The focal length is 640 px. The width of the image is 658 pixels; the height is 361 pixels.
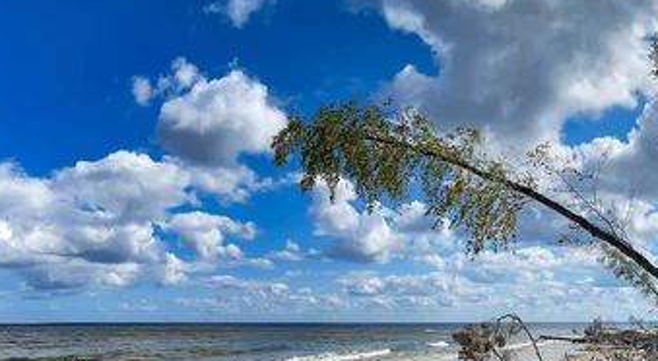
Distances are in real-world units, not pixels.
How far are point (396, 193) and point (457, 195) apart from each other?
3.70 ft

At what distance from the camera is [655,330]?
3288 centimetres

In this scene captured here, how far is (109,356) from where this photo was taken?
1880 inches

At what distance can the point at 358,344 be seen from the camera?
7345cm

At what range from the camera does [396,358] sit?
155ft

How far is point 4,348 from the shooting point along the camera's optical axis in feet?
191

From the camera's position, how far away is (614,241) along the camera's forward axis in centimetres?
1096

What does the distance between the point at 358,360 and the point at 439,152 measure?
3605 centimetres

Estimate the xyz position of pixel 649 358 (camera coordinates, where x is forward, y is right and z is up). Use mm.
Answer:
(25391, 13328, -7386)

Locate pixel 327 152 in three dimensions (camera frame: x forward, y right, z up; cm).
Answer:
(1194, -1, 51)

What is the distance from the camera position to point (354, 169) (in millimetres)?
11963

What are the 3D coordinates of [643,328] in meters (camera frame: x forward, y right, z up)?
(32.69, 16.80, -7.93)

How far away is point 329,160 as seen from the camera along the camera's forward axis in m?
12.0

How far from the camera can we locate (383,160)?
1172 centimetres

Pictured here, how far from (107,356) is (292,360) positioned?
13.9m
